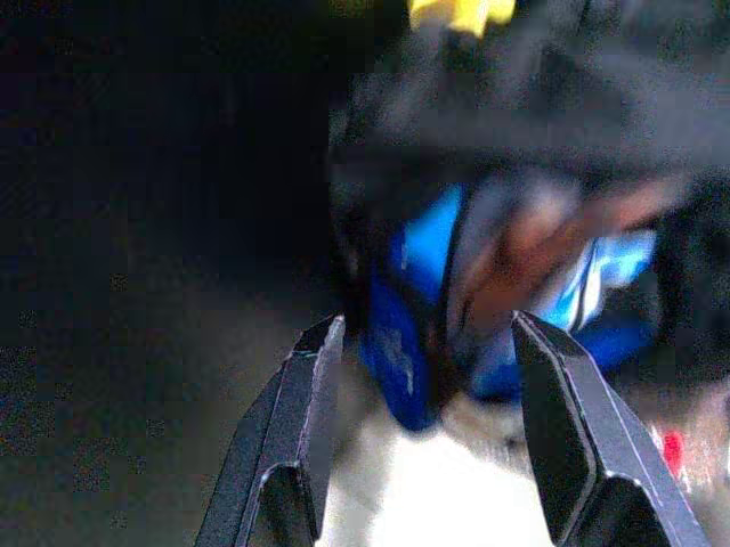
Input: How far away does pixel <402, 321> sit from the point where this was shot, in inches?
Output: About 9.4 in.
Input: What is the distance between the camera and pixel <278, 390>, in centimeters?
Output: About 8.4 cm.
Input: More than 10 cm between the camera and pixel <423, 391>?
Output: Yep.
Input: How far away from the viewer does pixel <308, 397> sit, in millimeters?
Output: About 80 mm.
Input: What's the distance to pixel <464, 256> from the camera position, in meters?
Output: About 0.177 m.
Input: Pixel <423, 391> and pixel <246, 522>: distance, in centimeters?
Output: About 20.1 cm.
